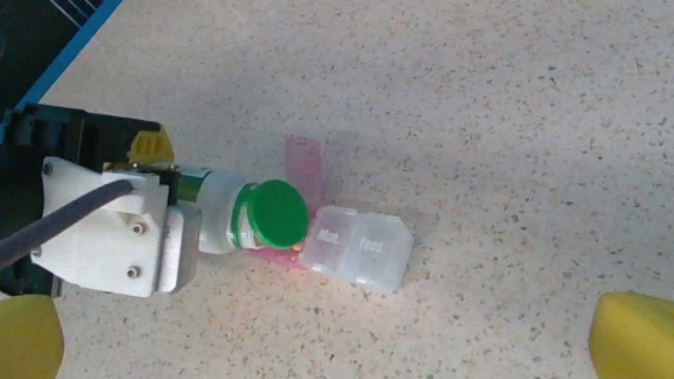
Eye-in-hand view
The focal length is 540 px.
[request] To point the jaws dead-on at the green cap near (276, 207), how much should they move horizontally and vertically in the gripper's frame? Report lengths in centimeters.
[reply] 2.4 left, 9.7 down
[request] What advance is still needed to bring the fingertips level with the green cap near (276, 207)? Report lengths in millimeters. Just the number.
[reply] 173
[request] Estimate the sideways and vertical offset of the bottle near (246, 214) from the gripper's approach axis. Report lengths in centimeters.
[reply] 3.9 left, 9.8 down
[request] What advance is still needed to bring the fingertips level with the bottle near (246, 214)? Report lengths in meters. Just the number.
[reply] 0.167
